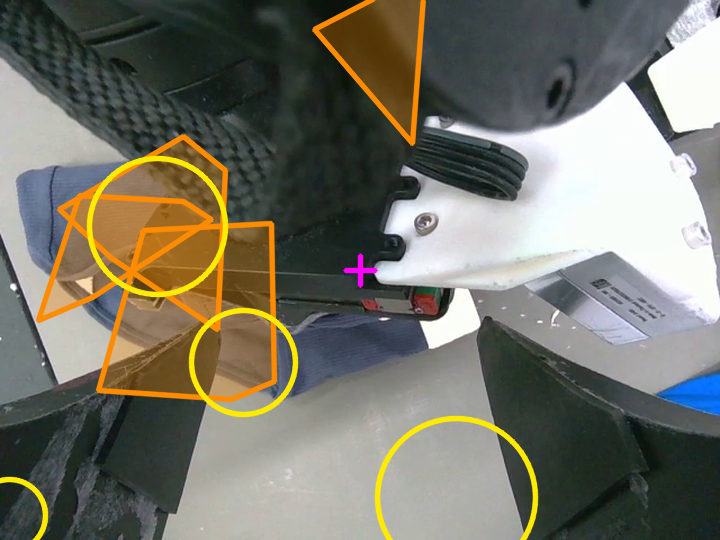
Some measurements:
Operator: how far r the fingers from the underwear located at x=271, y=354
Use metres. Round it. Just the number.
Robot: 0.14
